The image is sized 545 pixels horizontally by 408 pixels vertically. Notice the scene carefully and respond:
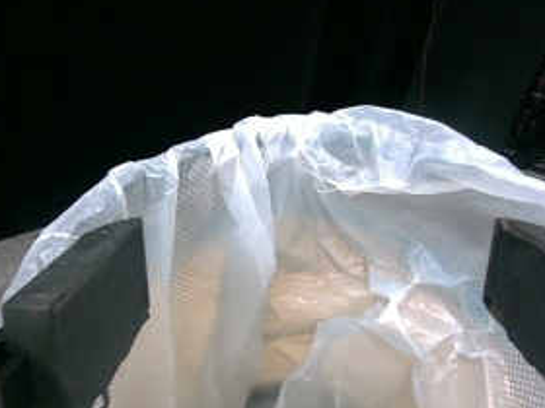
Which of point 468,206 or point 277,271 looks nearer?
point 468,206

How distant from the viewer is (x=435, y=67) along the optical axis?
1.40m

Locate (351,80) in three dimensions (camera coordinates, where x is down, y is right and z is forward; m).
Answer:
(-0.451, 0.288, 1.545)

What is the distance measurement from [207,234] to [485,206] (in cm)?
14.2

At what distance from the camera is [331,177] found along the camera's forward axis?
22.9 cm

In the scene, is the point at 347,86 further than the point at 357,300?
Yes

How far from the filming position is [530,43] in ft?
4.12

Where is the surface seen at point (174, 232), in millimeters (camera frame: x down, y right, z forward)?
(15, -50, 218)

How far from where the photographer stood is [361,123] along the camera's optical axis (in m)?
0.23

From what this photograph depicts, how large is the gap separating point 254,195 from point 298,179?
0.086ft

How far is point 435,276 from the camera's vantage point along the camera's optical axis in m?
0.23

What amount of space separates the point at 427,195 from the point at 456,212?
0.02 meters

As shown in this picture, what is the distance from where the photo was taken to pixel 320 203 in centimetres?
23.7

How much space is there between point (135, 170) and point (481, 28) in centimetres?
137.0

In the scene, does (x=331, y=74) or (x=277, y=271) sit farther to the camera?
(x=331, y=74)

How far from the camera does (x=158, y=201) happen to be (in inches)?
8.20

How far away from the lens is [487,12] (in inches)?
48.30
